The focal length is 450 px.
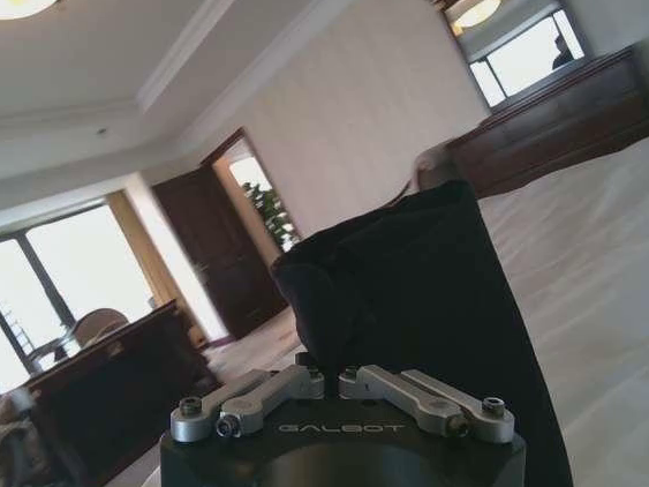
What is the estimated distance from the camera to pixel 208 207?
4.98 meters

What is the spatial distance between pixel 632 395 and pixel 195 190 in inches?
192.32

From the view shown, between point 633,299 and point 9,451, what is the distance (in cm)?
337.4

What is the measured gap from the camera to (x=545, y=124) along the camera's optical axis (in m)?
2.77

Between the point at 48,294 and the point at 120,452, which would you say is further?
the point at 48,294

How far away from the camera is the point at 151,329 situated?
313.9 centimetres

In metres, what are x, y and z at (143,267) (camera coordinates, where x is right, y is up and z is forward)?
(-1.866, -0.244, 4.557)

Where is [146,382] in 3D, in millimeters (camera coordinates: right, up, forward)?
(-1213, -950, 2996)

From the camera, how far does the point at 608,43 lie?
9.218ft

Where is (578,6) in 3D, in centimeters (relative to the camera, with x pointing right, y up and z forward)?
(153.5, 143.8, 283.1)

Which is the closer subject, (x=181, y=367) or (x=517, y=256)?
(x=517, y=256)

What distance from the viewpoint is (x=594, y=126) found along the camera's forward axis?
2631 millimetres

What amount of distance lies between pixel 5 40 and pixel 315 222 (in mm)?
2865

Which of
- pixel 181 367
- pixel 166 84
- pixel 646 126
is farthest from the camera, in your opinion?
pixel 166 84

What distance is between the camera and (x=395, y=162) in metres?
3.84

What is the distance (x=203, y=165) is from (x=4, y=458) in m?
3.32

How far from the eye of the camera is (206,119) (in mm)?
4702

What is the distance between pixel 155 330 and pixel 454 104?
9.000ft

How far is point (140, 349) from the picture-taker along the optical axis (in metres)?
3.01

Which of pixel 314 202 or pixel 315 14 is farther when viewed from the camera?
pixel 314 202

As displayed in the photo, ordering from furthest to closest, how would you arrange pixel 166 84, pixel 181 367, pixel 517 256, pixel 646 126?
pixel 166 84 > pixel 181 367 > pixel 646 126 > pixel 517 256

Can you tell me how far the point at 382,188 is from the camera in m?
4.00

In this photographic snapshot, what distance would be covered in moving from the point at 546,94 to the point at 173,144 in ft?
12.24
